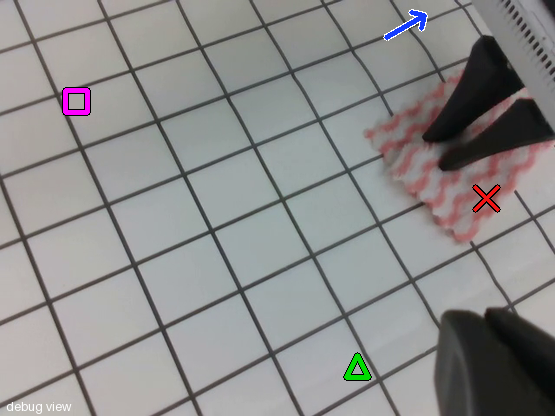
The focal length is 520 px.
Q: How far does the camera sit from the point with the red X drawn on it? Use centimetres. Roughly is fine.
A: approximately 35 centimetres
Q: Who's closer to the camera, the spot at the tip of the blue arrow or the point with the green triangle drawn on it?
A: the point with the green triangle drawn on it
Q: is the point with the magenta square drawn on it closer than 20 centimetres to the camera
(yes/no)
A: no
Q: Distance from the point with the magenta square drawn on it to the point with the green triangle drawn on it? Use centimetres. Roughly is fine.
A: approximately 24 centimetres
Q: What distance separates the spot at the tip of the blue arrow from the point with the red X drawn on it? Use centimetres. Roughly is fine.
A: approximately 15 centimetres
